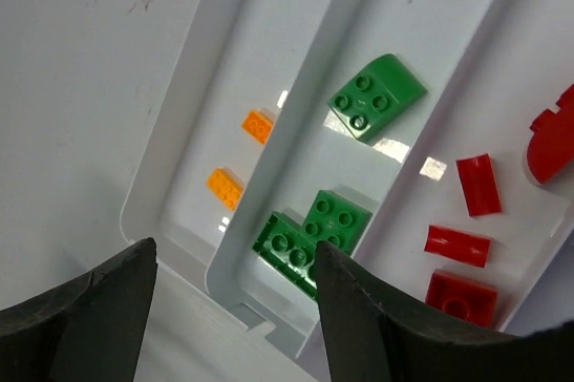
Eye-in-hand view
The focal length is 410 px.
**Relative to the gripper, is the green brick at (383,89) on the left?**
Nope.

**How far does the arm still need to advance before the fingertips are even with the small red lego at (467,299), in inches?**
0.6 inches.

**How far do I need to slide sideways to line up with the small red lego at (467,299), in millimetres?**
Right 120 millimetres.

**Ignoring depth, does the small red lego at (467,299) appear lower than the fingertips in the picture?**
Yep.

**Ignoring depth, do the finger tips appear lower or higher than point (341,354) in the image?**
Higher.

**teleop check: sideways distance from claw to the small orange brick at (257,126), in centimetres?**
Right 1.1 centimetres.

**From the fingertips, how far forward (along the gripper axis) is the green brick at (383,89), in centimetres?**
12.1 centimetres.

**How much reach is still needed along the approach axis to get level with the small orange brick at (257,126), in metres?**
0.147 metres.

